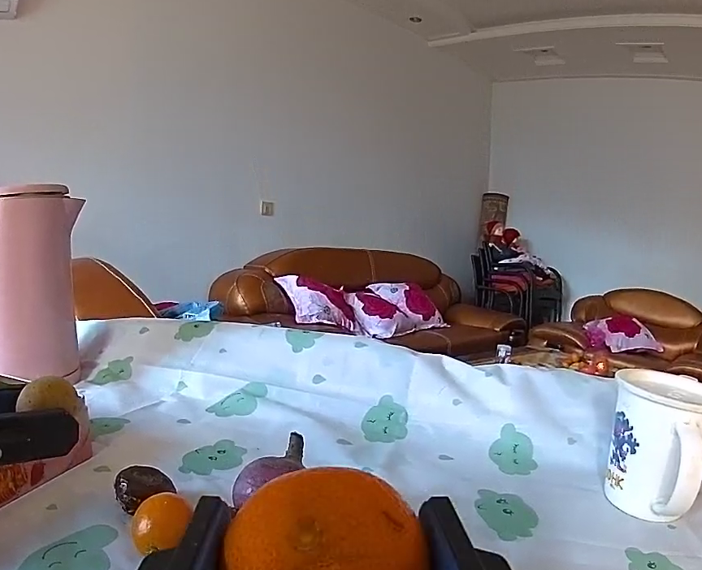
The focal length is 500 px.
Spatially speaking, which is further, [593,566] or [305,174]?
[305,174]

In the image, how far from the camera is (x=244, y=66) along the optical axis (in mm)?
2950

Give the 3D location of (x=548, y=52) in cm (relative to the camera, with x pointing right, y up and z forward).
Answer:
(169.5, 208.7, 377.5)

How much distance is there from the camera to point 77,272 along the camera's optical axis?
1.451 meters

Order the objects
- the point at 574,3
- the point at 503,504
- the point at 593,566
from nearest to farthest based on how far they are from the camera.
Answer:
the point at 593,566
the point at 503,504
the point at 574,3

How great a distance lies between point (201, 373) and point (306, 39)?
330.6 centimetres

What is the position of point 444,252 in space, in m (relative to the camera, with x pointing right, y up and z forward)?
(0.827, 0.307, 4.420)

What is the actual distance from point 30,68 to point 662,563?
293.9 cm

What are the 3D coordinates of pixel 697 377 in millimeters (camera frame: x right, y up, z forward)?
(2244, -472, 2617)

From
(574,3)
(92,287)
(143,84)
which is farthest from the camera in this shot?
(574,3)

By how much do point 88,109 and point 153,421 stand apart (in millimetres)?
2529

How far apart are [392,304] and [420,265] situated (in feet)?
2.627

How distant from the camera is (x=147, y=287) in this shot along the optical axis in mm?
2654

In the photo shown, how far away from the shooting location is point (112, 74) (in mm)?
2388

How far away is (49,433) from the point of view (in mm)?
151

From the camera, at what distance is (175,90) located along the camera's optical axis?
2657mm

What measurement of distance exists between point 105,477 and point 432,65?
4.490 metres

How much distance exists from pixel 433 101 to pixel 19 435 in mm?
4470

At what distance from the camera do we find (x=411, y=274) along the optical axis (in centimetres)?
365.3

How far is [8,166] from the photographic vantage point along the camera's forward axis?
2059 millimetres

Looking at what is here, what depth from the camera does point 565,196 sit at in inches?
167.31

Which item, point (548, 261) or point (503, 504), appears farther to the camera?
point (548, 261)

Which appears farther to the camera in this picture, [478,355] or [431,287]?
[431,287]
